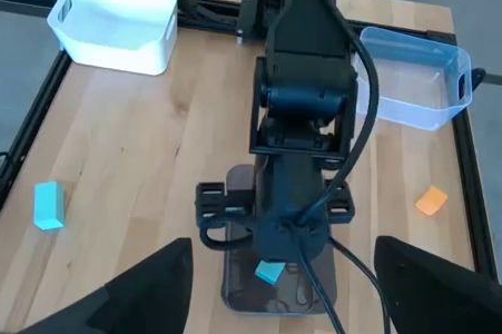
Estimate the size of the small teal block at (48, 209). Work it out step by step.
Actual size ≈ 6.8 cm
Opposite edges: (48, 183), (48, 229)
Size in the image = 229 - 183 = 46 px
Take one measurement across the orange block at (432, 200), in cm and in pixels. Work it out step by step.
Actual size ≈ 4.5 cm
Opposite edges: (422, 212), (441, 190)
Size in the image = sqrt((441 - 422)^2 + (212 - 190)^2) = 29 px
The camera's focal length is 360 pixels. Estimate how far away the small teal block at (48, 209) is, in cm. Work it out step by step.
Depth = focal length * actual size / size in the image = 360 * 6.8 / 46 = 53.2 cm
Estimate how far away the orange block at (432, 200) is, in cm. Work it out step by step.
Depth = focal length * actual size / size in the image = 360 * 4.5 / 29 = 55.9 cm
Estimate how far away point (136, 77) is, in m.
0.67
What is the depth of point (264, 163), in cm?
30.9
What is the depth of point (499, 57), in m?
2.00
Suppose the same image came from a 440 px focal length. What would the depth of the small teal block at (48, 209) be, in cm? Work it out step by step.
Depth = focal length * actual size / size in the image = 440 * 6.8 / 46 = 65.0 cm
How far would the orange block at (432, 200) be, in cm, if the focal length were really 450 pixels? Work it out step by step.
Depth = focal length * actual size / size in the image = 450 * 4.5 / 29 = 69.8 cm
